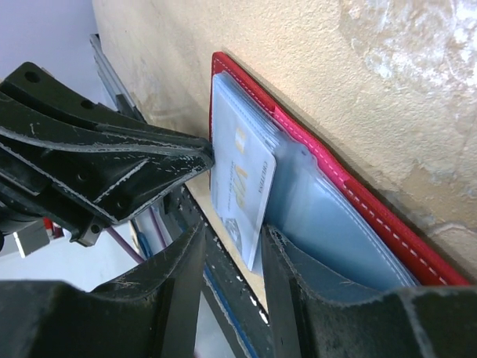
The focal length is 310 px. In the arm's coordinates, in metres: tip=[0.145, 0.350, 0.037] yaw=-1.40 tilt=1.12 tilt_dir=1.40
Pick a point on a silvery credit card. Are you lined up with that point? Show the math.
Silvery credit card: at (242, 171)
Going straight down, the gripper lands at: (251, 223)
Offset right in the image: about -0.009 m
Offset up in the image: about 0.025 m
Image right, in the arm's axes = (cos(yaw), sin(yaw)) = (cos(-1.40), sin(-1.40)) = (0.170, -0.985)
Image up, in the arm's axes = (-sin(yaw), cos(yaw)) = (0.985, 0.170)
Move = offset right * image right + offset up * image up = -0.009 * (0.170, -0.985) + 0.025 * (0.985, 0.170) = (0.023, 0.013) m
Target = tip + move = (0.145, 0.350) + (0.023, 0.013) = (0.168, 0.363) m
Length of the move = sqrt(0.023^2 + 0.013^2) = 0.026 m
Lined up (within 0.02 m)? 0.026 >= 0.02, so no
